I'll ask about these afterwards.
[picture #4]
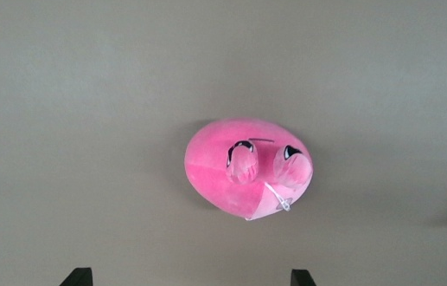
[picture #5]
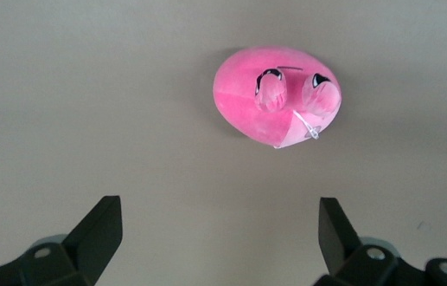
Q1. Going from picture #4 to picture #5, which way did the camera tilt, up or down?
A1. Down.

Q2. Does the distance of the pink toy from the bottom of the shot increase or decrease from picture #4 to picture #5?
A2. Increase.

